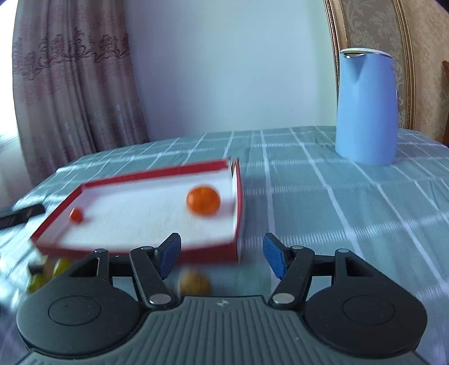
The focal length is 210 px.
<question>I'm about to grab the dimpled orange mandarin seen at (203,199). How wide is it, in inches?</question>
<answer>approximately 1.7 in</answer>
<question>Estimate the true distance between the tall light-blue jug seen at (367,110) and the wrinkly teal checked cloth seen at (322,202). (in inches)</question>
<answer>approximately 8.6 in</answer>
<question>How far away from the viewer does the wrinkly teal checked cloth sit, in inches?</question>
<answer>approximately 10.5 in</answer>
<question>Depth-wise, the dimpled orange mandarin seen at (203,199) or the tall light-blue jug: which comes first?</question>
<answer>the dimpled orange mandarin</answer>
